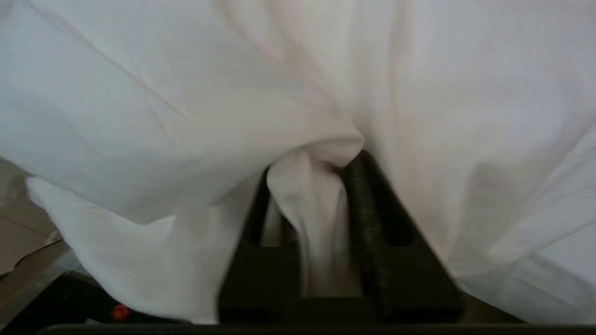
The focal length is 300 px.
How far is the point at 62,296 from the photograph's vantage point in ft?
1.859

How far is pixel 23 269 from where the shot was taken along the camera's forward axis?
0.586 metres

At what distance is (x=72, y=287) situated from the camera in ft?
1.915

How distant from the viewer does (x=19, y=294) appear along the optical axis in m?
0.544

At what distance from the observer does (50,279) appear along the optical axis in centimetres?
58.8

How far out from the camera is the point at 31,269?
59.3cm

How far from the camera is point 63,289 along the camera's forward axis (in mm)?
578
